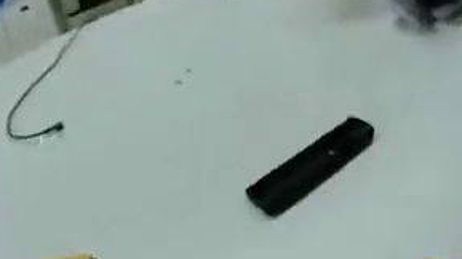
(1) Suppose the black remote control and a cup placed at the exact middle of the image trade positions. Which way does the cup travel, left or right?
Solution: right
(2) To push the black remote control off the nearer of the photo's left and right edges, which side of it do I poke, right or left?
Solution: left
